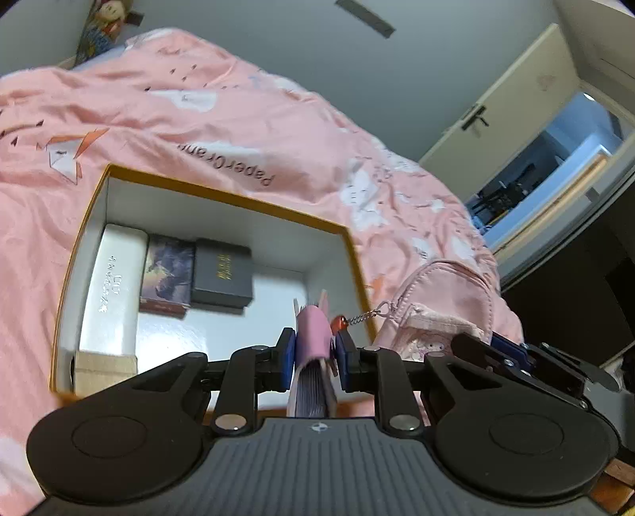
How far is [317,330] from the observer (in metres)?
0.136

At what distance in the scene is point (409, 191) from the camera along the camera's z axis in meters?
0.991

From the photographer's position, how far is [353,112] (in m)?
1.870

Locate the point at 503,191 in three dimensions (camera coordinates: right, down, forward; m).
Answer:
(2.832, -1.134, 3.807)

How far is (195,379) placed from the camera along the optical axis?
7.6 centimetres

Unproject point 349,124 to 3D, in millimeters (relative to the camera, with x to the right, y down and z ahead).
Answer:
(119, -532, 1029)

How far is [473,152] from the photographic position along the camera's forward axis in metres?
1.961

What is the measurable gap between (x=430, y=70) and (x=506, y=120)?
705 millimetres

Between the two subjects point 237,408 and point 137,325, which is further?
point 137,325

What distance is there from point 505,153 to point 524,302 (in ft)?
3.978

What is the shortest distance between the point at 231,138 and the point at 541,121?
2.543 m

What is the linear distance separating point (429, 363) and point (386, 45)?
2.075m

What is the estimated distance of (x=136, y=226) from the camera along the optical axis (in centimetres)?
29.8

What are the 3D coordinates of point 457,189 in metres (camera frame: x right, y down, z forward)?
(1.172, -0.640, 2.249)

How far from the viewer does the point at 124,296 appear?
0.252m

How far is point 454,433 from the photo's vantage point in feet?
0.173

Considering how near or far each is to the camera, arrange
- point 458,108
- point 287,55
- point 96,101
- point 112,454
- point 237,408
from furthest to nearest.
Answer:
point 458,108 > point 287,55 > point 96,101 > point 237,408 > point 112,454

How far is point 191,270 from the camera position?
322 millimetres

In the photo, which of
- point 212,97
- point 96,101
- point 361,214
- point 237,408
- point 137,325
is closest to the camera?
point 237,408

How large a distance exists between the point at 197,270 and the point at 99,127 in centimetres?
26.6

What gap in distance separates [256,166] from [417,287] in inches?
14.27

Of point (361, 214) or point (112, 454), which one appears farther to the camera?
point (361, 214)
